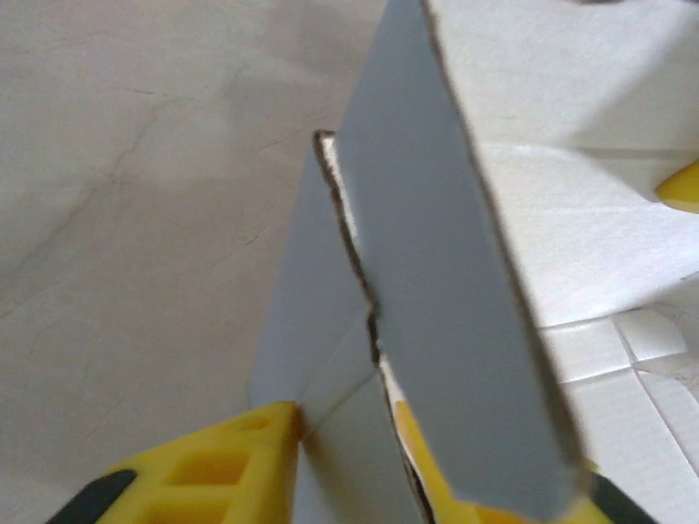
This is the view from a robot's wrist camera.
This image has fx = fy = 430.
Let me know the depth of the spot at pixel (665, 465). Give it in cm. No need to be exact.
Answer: Roughly 19 centimetres.
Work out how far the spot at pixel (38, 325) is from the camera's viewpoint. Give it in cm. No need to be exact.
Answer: About 16 centimetres from the camera.
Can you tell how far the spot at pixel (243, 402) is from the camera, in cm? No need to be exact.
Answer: Depth: 17 centimetres.
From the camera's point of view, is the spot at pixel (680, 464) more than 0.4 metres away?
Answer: No
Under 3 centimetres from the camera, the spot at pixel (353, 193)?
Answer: No
